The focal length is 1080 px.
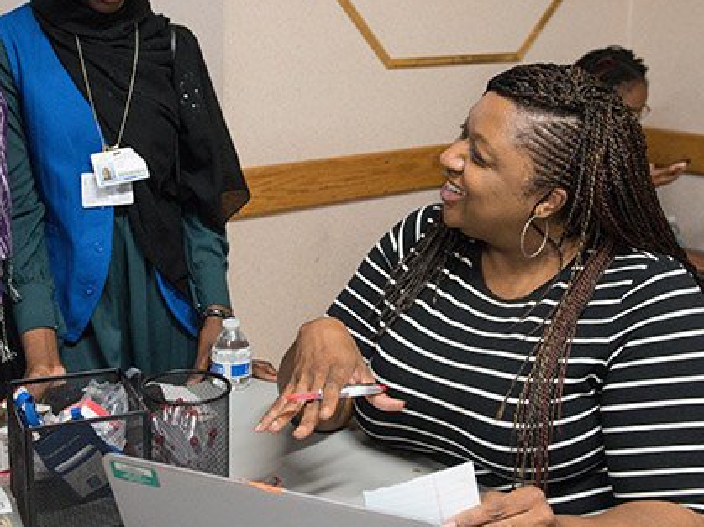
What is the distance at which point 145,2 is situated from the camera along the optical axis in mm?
2057

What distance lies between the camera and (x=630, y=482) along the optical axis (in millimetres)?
1396

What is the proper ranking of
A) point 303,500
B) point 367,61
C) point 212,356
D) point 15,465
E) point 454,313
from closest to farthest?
point 303,500 < point 15,465 < point 454,313 < point 212,356 < point 367,61

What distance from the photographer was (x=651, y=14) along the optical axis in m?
4.35

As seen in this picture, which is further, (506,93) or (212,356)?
(212,356)

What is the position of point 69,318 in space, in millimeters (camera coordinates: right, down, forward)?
(-523, 101, 1985)

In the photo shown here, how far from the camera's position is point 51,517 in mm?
1329

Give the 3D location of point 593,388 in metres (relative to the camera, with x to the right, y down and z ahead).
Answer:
(0.32, 0.17, 1.48)

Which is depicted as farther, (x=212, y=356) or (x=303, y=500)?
(x=212, y=356)

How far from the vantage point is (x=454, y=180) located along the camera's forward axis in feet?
5.27

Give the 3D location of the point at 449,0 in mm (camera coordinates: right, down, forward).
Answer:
(332, -898, 3680)

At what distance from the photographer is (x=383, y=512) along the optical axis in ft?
3.36

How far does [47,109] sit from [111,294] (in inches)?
14.2

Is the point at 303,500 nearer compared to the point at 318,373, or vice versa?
the point at 303,500

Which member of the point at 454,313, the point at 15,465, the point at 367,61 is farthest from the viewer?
the point at 367,61

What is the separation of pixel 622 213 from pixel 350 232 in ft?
6.88

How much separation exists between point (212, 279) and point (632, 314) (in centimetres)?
89

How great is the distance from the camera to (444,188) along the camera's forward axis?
1644 millimetres

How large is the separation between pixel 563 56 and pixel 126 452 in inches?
126

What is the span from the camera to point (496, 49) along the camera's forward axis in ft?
12.7

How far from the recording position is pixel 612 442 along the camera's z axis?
143cm

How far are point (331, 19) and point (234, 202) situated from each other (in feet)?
4.45

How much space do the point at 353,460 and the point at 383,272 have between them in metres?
0.32
